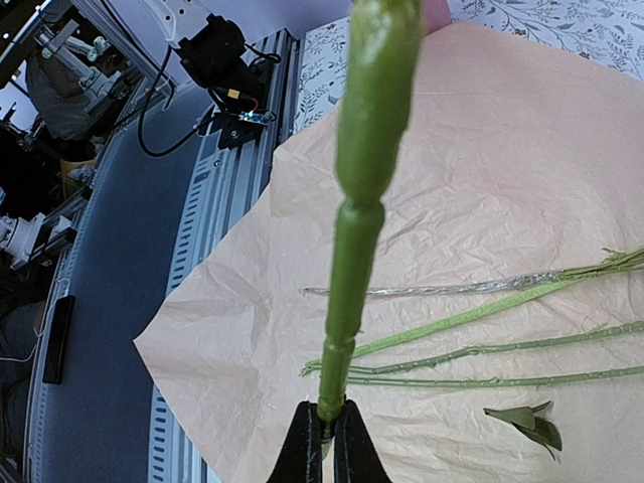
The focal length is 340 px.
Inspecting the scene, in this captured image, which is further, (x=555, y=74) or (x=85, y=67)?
(x=85, y=67)

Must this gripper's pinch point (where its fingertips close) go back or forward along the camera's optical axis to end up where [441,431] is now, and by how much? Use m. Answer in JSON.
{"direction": "forward", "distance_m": 0.098}

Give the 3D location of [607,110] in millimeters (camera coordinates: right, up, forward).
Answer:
(267, 122, 230)

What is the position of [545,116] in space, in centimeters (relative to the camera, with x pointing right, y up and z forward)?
(20.2, 11.2, 25.3)

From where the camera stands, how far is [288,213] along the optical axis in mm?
324

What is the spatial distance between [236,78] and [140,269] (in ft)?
0.969

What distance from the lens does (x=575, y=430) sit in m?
0.152

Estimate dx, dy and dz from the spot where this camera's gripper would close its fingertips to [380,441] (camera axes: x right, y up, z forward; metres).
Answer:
(0.037, -0.084, 0.109)

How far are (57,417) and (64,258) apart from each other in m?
0.348

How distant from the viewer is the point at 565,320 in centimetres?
18.9

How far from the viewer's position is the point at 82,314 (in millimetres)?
458

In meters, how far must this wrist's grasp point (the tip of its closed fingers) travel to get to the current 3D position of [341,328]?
0.044

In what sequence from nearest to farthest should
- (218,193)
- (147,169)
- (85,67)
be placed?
(218,193)
(147,169)
(85,67)

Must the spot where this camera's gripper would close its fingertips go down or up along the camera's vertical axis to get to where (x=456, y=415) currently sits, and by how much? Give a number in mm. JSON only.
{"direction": "down", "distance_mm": 63}

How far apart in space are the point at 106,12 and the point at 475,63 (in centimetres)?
69.4

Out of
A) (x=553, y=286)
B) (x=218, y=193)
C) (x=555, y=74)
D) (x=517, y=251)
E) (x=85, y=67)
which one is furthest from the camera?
(x=85, y=67)

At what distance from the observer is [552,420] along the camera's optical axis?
16.2 cm

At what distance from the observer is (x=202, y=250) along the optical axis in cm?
38.1

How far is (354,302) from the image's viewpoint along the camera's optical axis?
0.205ft

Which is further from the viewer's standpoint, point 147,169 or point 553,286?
point 147,169

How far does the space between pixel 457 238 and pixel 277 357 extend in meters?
0.175

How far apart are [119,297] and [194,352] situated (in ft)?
0.715

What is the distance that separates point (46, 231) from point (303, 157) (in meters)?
0.803

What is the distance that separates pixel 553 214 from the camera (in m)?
0.223

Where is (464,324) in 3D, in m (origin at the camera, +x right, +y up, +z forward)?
(0.099, -0.059, 0.223)

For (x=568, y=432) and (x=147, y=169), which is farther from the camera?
(x=147, y=169)

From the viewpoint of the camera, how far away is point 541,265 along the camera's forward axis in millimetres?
212
